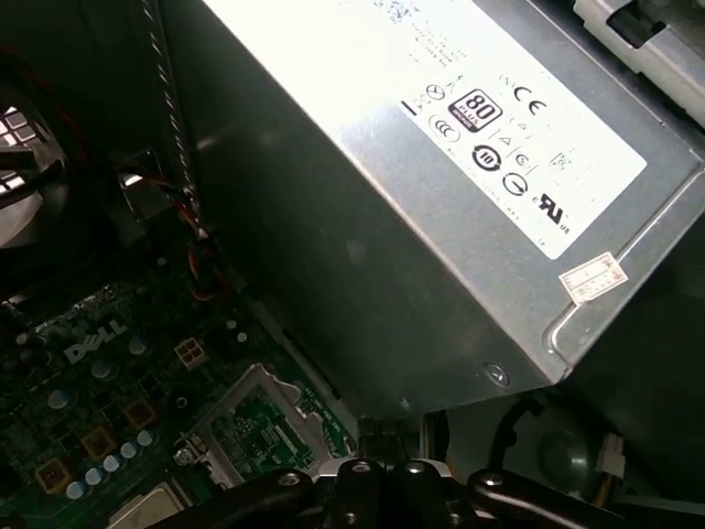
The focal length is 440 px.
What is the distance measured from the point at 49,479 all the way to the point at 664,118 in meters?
0.238

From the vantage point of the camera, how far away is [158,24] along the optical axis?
12.1 cm

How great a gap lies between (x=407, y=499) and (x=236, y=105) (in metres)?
0.107

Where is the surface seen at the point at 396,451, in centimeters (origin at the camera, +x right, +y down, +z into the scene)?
(1.3, 5.4, 13.0)

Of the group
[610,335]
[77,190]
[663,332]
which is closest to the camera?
[77,190]

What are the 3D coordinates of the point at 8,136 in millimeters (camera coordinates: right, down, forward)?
(-113, -44, 141)

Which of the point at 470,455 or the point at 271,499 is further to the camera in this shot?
the point at 470,455

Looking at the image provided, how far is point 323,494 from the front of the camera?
0.105 meters

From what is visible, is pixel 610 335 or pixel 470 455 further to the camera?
pixel 470 455

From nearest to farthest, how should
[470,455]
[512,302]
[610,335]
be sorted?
1. [512,302]
2. [610,335]
3. [470,455]

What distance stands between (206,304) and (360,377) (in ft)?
0.290

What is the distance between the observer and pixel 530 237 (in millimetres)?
88

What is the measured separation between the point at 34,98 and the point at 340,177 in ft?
0.245

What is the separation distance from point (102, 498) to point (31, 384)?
0.188ft

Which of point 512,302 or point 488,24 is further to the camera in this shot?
point 488,24

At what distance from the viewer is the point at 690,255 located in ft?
0.473

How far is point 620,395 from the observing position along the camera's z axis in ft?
0.672

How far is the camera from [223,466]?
0.185 m

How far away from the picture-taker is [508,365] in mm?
85

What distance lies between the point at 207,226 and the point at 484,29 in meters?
0.164

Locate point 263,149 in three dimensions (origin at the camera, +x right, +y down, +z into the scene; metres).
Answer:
(-0.024, -0.032, 0.117)

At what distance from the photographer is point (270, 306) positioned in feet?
0.721

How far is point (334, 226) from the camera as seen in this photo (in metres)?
0.110
